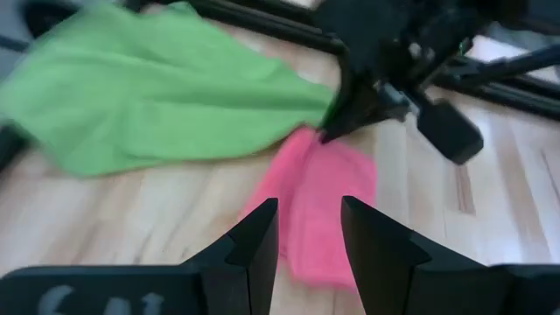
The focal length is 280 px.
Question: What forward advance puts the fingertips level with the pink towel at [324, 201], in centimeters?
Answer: 14.8 cm

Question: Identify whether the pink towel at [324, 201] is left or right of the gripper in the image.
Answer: Right

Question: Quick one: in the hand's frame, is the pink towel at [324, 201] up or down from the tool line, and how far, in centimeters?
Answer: Down 7.6 cm

